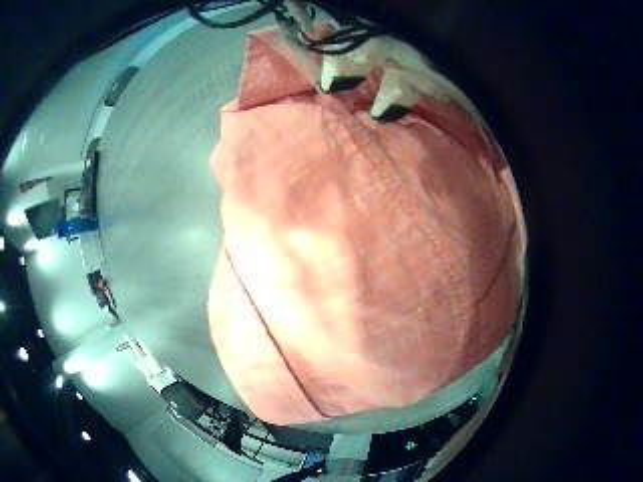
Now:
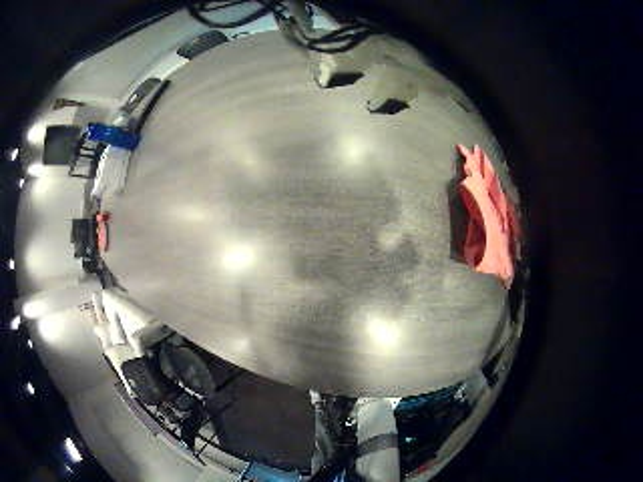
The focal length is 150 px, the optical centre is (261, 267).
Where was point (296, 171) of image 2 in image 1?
[158, 259]
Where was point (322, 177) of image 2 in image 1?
[170, 262]
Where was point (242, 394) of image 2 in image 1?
hidden
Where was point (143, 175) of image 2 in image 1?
[109, 254]
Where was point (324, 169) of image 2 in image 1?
[169, 253]
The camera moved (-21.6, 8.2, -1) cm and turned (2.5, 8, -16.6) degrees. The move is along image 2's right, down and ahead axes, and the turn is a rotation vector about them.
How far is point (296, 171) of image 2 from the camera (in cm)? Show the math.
Same point in image 1: (158, 259)
Lens distortion: too large to triangulate
Estimated depth: about 18.3 cm
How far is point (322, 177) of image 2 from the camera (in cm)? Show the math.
Same point in image 1: (170, 262)
Lens distortion: too large to triangulate
Estimated depth: about 17.1 cm
